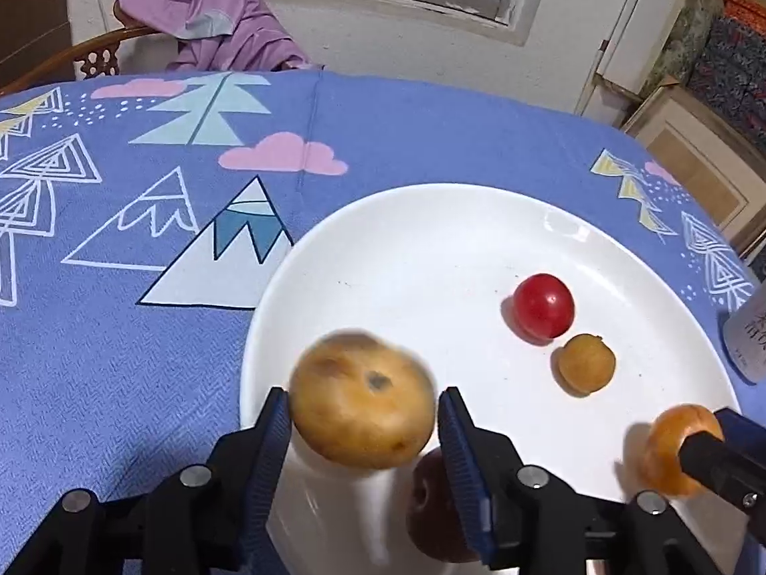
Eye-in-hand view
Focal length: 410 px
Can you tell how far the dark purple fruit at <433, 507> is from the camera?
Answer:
It's 4.3 in away.
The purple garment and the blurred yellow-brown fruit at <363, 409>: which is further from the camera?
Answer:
The purple garment, by depth.
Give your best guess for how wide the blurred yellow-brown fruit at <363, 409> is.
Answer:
Roughly 1.7 in.
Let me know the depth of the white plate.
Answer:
Its depth is about 8.4 in.
